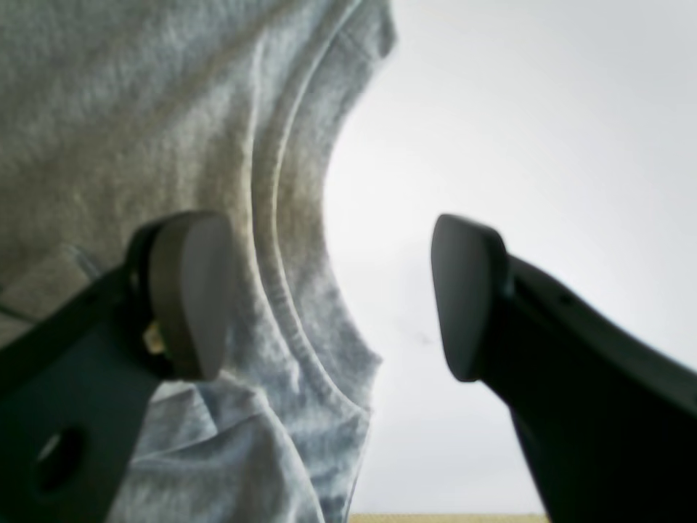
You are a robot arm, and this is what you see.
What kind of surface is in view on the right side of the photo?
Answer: A plain white, smooth surface
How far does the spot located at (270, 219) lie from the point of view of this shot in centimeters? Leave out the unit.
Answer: 16.6
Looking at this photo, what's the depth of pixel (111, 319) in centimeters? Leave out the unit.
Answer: 7.1
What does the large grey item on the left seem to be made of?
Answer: It seems to be made of soft woven or knitted fabric.
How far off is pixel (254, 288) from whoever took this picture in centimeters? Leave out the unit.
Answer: 16.8
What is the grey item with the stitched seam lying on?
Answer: The white surface
